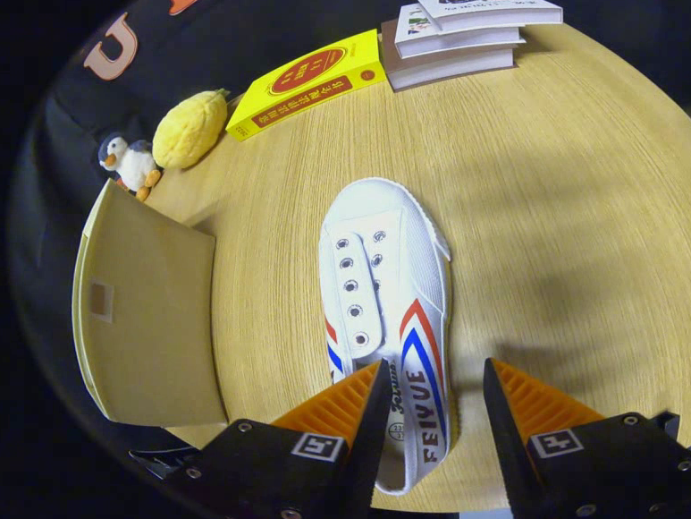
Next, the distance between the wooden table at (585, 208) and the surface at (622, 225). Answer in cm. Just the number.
3.2

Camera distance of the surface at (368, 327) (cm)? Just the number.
16.5

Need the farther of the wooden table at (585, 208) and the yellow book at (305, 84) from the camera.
yellow book

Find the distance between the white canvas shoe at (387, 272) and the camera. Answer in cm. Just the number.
17.6

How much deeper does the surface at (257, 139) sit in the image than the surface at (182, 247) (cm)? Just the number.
11.0

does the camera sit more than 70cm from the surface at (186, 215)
No.

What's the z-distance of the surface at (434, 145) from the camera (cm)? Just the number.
24.7

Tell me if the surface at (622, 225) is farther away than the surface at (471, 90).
No.

